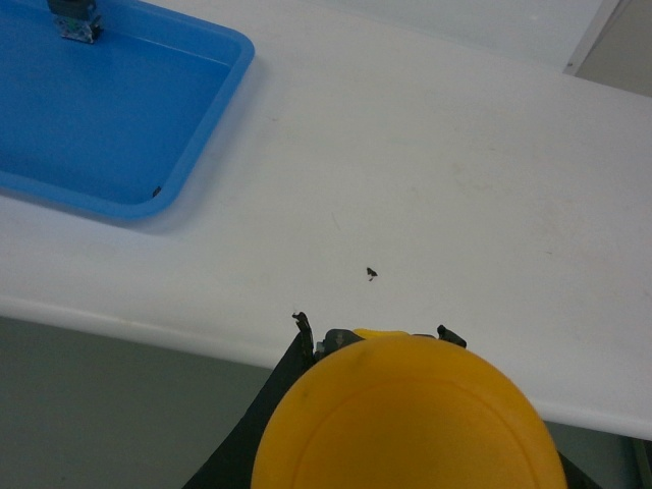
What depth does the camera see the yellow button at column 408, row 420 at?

62 millimeters

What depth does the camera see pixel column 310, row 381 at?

69 millimeters

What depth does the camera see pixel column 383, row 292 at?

334 millimeters

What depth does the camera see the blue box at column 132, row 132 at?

364 millimeters

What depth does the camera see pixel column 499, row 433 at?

62 millimeters

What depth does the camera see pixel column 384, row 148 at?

423 millimeters

